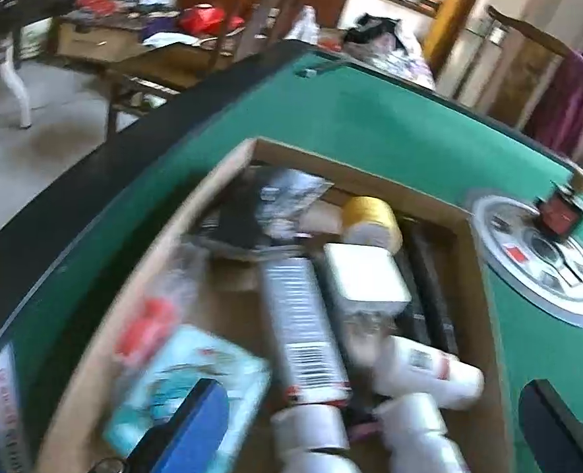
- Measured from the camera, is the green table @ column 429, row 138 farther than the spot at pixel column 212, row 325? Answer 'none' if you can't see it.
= yes
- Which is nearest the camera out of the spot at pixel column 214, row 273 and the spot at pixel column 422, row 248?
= spot at pixel column 214, row 273
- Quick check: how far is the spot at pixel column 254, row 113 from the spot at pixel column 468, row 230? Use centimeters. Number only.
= 28.2
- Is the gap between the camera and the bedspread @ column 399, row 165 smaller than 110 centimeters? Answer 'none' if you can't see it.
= none
